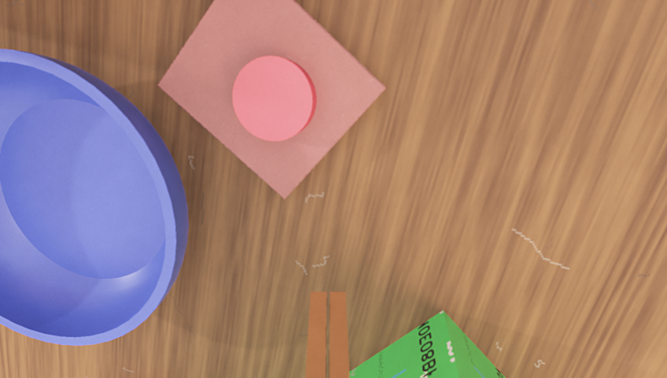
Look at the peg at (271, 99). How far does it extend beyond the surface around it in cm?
0.7
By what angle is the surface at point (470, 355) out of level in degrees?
90
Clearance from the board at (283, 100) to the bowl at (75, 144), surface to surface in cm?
1.1
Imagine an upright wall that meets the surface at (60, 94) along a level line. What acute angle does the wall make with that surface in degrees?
53
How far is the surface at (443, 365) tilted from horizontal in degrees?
90
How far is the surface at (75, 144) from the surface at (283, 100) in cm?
8.9
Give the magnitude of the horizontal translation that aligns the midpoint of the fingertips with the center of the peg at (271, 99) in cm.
6.2
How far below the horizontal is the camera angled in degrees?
72
